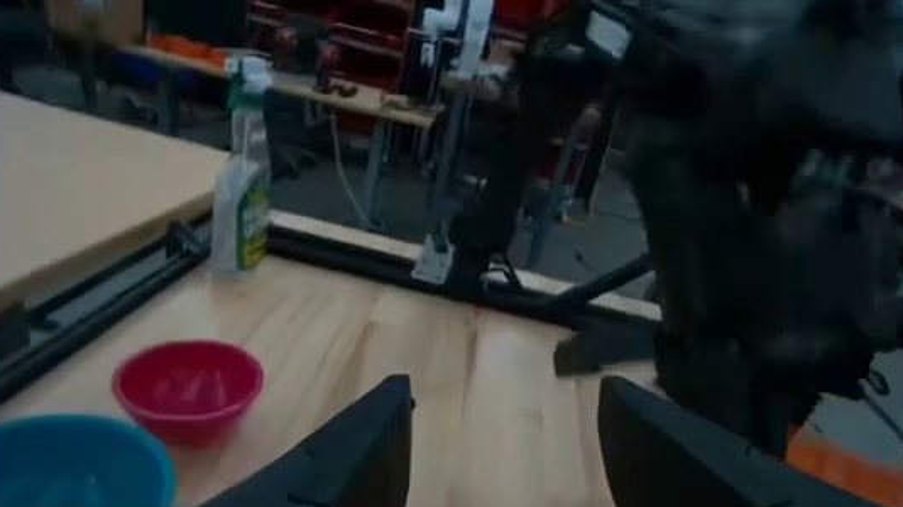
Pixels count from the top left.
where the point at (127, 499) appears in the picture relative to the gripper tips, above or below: Below
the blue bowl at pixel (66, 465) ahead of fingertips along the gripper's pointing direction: 22.6 cm
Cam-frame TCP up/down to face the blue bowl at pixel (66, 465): Down
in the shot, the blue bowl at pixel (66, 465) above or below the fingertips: Below
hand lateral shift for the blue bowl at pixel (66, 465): 29.5 cm to the left
